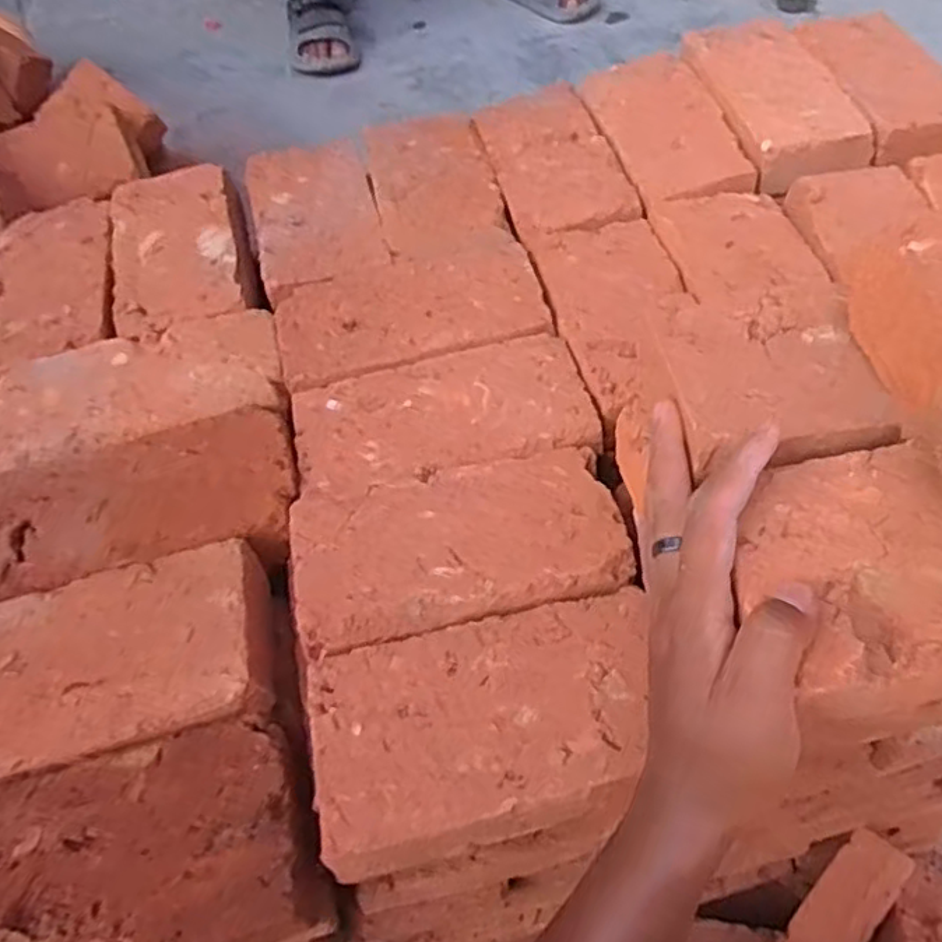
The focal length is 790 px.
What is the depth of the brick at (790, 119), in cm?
70.7
